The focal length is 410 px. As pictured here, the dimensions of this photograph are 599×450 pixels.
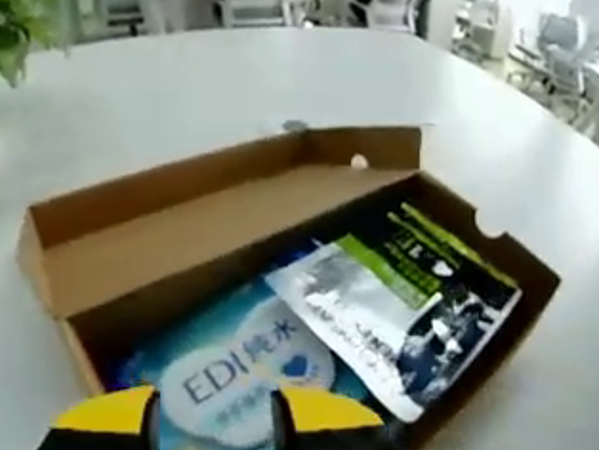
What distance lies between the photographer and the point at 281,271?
244 mm

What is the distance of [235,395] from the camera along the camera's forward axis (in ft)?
0.681

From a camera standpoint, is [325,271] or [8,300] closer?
[325,271]

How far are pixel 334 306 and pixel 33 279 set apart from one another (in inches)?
6.61

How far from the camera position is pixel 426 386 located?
0.201 meters

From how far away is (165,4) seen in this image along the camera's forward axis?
2.407 metres

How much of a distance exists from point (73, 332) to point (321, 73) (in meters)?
0.692

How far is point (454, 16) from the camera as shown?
12.448 ft

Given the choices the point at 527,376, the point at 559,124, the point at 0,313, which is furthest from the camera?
the point at 559,124

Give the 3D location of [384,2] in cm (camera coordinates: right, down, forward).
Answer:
(71.2, -164.7, 269.8)

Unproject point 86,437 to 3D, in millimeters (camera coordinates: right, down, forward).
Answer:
(-46, 49, 73)

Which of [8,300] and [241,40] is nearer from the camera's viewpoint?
[8,300]

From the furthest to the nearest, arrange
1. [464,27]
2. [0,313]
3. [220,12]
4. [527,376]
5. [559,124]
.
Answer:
[464,27]
[220,12]
[559,124]
[527,376]
[0,313]

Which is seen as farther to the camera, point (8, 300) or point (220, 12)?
point (220, 12)

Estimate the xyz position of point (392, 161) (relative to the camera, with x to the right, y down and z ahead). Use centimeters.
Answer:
(8.4, -5.6, 35.6)

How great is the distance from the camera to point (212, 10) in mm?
2613

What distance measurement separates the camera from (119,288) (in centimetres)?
20.5

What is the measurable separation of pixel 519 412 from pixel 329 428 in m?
0.270

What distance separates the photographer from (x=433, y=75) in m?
0.847

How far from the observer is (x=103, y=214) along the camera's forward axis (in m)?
0.323

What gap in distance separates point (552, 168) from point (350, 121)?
0.364 metres

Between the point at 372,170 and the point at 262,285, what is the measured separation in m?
0.162

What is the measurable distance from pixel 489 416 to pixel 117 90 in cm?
68.2
